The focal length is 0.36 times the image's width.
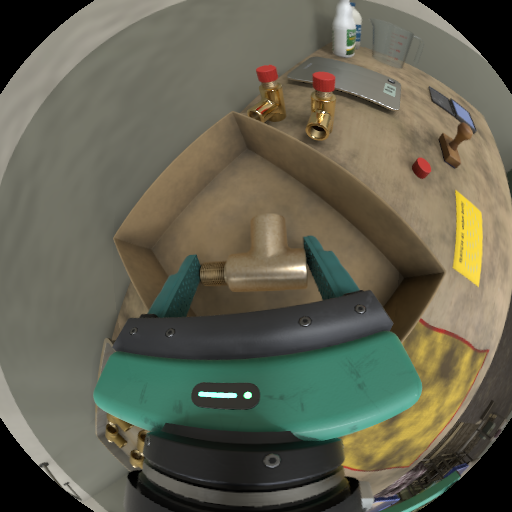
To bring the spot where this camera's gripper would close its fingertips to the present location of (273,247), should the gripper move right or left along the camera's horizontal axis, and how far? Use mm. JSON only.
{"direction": "right", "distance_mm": 18}

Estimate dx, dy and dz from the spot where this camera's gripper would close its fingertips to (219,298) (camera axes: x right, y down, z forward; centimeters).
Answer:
(-3.5, 4.7, 4.1)

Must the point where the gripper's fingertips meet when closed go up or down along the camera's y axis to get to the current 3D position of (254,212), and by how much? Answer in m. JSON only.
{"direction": "up", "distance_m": 0.049}

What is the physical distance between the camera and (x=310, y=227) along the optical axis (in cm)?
18.5

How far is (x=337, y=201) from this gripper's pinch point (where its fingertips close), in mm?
103

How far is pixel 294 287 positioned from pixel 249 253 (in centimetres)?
4.3

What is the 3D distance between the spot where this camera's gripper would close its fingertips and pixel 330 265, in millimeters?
71

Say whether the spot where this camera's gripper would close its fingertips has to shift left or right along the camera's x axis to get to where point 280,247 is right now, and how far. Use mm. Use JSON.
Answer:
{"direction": "right", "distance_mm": 23}

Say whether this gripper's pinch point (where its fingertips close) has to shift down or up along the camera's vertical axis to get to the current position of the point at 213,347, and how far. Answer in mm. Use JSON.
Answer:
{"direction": "down", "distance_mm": 30}

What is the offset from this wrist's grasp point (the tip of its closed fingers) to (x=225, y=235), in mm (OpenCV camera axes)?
(-30, -23, 52)

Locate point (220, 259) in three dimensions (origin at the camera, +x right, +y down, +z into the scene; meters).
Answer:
(-0.040, 0.004, 0.201)

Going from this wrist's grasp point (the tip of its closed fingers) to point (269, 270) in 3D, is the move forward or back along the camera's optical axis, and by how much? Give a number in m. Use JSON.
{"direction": "back", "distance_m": 0.024}

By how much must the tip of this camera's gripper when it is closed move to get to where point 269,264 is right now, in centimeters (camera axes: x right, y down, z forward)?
(1.4, 0.6, -2.3)

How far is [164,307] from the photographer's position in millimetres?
95

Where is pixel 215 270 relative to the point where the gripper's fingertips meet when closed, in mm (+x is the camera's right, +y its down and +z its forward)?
(-28, 12, -8)

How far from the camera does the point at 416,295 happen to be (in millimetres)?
109

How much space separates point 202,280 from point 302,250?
84 mm

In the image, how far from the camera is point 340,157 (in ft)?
0.634

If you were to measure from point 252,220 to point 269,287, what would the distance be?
55mm

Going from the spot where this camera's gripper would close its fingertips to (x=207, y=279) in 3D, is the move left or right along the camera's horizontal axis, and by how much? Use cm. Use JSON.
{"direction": "left", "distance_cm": 3.5}
